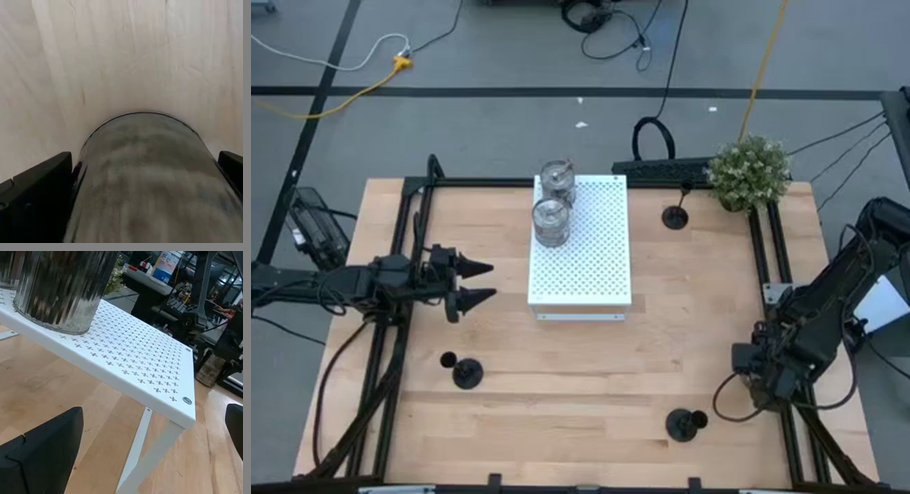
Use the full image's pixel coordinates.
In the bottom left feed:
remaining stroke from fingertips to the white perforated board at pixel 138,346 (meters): 0.16
